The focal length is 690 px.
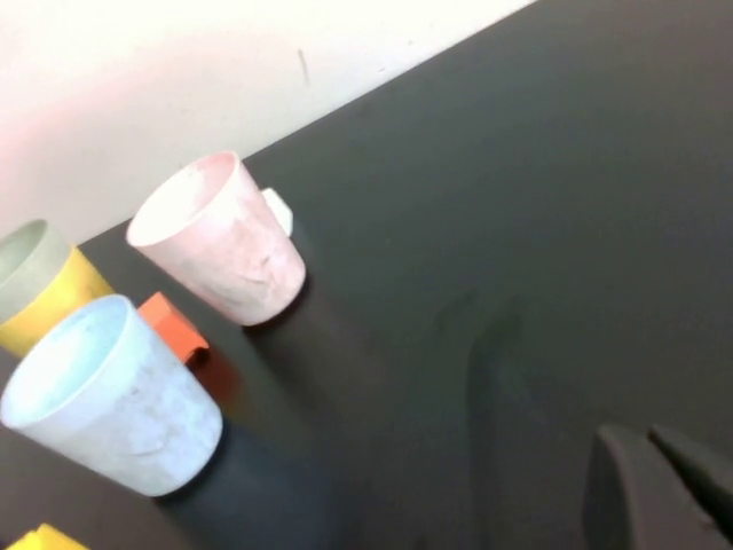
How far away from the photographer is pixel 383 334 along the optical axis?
1.031ft

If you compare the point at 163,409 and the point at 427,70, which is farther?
the point at 427,70

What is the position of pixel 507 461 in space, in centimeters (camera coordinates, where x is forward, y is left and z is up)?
(23.9, -5.2, -6.1)

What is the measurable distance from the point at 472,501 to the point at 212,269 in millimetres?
172

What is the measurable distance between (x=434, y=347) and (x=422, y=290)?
0.122 feet

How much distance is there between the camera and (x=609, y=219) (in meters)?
0.291

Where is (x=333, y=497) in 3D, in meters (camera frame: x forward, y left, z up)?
(0.267, 0.009, -0.083)

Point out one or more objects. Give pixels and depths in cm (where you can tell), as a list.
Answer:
- blue cup [110, 394]
- pink cup [218, 245]: 33.5 cm

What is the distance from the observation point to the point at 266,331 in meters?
0.363

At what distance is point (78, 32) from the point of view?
0.542 metres

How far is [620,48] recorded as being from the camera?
0.371 metres

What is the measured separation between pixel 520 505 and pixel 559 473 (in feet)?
0.054

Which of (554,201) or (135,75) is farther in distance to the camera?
(135,75)

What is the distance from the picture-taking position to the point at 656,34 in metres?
0.362

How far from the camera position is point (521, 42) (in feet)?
1.405

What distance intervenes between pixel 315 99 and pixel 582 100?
0.254 metres

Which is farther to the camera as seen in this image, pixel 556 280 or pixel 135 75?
pixel 135 75

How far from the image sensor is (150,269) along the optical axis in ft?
1.696
